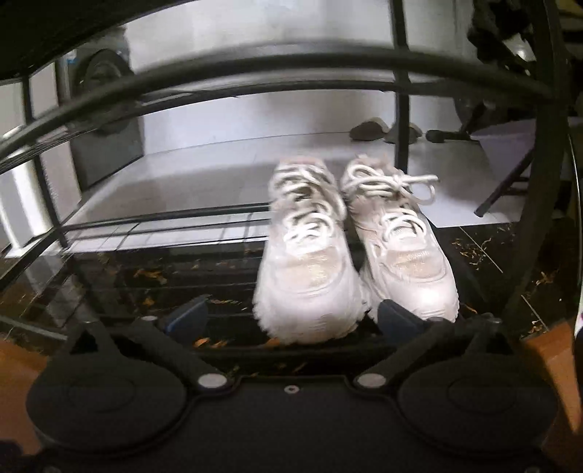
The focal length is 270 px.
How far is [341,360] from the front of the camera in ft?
0.624

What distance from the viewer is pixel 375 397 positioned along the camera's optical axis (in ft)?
0.164

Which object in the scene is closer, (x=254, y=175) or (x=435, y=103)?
(x=254, y=175)

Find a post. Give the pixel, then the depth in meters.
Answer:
(401, 109), 0.377 meters

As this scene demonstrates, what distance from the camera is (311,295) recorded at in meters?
0.196

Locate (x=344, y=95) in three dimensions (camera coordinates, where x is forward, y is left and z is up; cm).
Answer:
(131.7, -28.4, 77.7)

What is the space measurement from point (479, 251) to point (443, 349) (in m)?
0.405

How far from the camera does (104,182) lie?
1.018m

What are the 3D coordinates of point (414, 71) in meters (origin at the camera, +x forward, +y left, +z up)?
(0.105, -0.059, 0.081)

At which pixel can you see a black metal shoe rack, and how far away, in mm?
(218, 211), 455 mm

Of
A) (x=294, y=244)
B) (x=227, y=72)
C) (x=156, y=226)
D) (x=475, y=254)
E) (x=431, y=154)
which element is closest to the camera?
(x=227, y=72)

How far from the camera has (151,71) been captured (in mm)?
99

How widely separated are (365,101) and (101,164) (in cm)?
140.6

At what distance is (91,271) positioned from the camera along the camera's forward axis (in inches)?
15.90

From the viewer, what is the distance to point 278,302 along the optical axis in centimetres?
20.5

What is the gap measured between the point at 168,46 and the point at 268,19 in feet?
1.911

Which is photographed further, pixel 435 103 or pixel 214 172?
pixel 435 103

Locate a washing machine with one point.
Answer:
[106, 109]

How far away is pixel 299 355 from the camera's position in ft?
0.633
